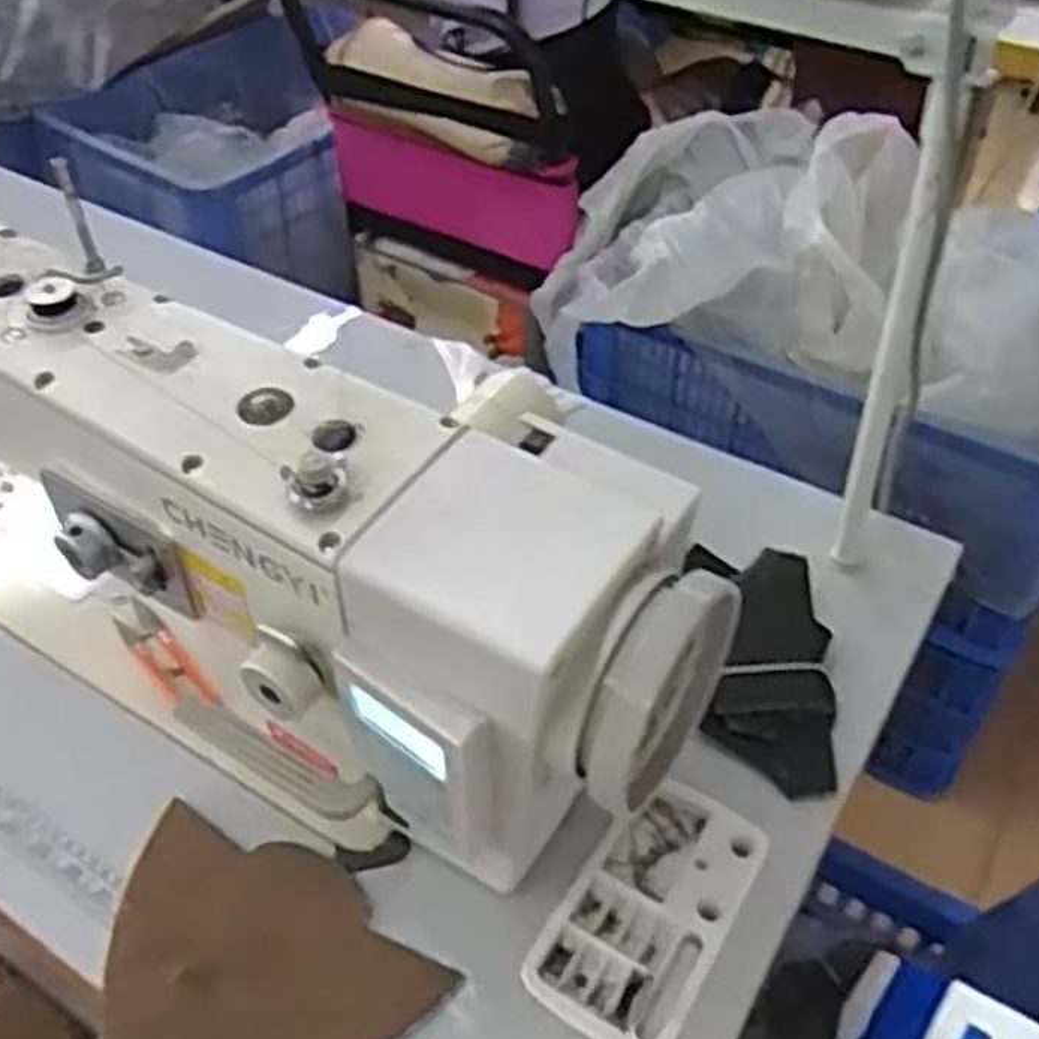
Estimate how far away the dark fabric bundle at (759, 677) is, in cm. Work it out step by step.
Opposite edges: (768, 547), (794, 801)
Real size ≈ 15.6 cm
Apparent size = sqrt((794 - 768)^2 + (801 - 547)^2) = 255 px
Focal length ≈ 1110 px
Depth = focal length * real size / apparent size = 1110 * 15.6 / 255 = 67.9 cm
